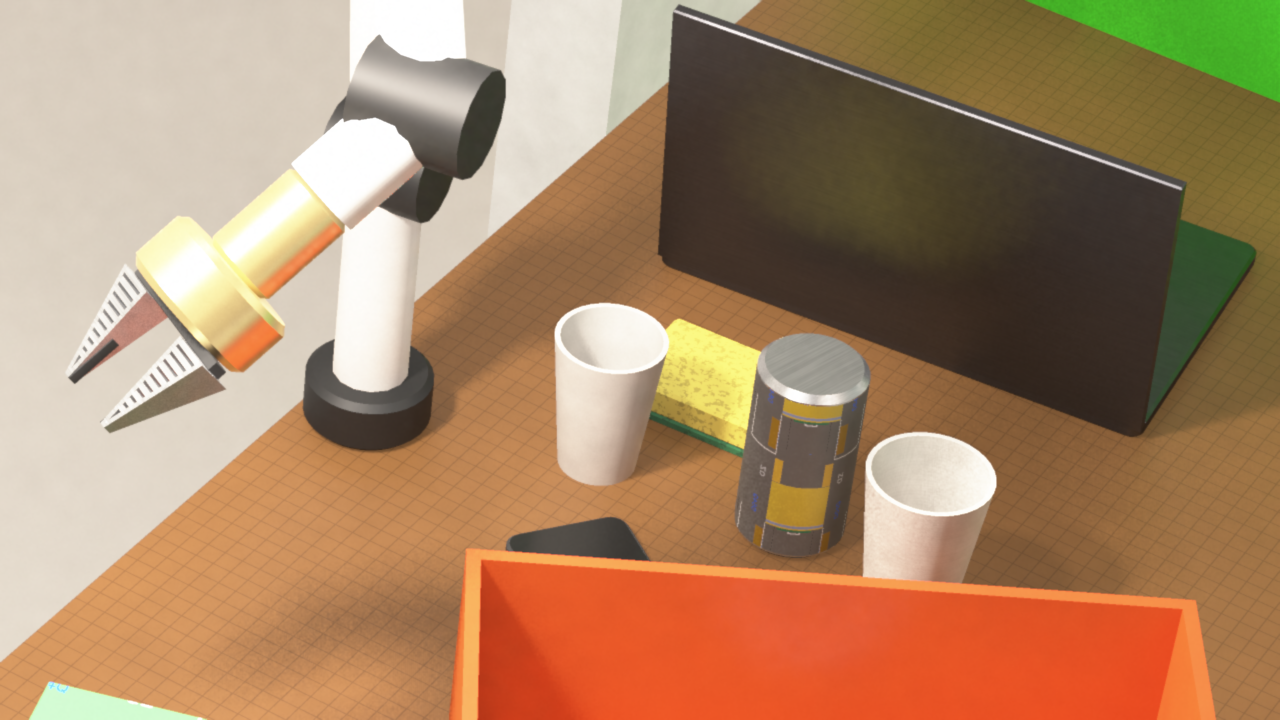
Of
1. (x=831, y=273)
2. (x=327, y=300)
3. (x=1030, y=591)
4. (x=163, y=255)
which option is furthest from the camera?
(x=327, y=300)

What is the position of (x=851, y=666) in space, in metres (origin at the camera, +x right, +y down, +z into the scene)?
(0.116, 0.169, 2.485)

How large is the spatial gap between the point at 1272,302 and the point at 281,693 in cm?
75.5

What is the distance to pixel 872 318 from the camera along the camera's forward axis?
2809 mm

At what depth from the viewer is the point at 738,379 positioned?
273.9 cm

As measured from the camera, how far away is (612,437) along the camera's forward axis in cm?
265.7

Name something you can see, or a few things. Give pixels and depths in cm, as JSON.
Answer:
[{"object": "laptop", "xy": [934, 226], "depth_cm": 273.3}]

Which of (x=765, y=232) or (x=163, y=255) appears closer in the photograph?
(x=163, y=255)

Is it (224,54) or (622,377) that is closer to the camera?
(622,377)

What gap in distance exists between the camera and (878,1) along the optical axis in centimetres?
313.7

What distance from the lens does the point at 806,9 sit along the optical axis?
3.120 meters

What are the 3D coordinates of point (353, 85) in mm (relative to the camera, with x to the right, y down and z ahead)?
(-144, -138, 2271)

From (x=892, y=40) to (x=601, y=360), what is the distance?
505 mm

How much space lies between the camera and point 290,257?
227.5 centimetres

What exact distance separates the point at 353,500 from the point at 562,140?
1.111m

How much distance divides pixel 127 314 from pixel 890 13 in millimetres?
959

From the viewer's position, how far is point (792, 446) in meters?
2.595

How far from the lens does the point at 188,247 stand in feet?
7.405
